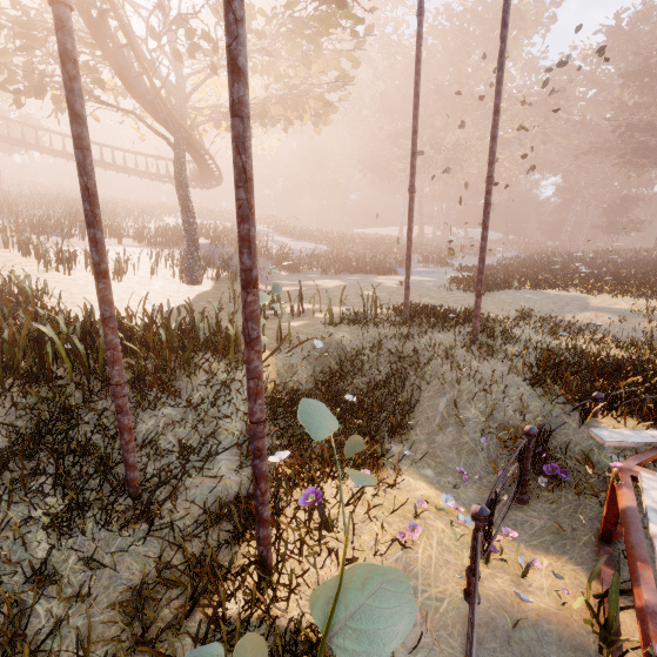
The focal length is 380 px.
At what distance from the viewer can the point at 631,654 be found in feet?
11.4

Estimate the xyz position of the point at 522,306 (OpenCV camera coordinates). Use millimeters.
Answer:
(7847, -877, 15418)

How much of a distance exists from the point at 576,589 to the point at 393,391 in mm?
4408

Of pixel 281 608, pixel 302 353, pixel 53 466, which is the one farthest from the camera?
pixel 302 353

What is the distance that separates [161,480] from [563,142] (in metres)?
72.1

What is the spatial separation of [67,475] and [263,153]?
254ft

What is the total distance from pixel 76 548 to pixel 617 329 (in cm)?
1559

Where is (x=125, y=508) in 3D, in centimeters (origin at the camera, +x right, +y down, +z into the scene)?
(-249, 221, 451)

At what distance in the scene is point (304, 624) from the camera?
339 centimetres

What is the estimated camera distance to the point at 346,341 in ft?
32.0

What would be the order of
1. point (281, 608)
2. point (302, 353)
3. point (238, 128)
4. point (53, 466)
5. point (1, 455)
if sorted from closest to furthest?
1. point (238, 128)
2. point (281, 608)
3. point (1, 455)
4. point (53, 466)
5. point (302, 353)

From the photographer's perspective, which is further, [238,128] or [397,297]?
[397,297]

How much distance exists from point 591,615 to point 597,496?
1957 millimetres

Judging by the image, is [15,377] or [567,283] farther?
[567,283]

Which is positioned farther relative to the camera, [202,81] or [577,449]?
[202,81]

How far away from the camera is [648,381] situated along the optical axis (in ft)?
24.6

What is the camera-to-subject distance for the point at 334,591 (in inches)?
63.4

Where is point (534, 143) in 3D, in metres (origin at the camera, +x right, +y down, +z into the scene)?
(31.14, -27.88, 58.27)

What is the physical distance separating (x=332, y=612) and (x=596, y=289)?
20288mm

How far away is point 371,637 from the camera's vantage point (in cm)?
145

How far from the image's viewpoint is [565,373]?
7.37 m

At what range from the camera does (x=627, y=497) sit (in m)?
3.75

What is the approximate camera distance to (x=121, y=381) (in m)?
4.48
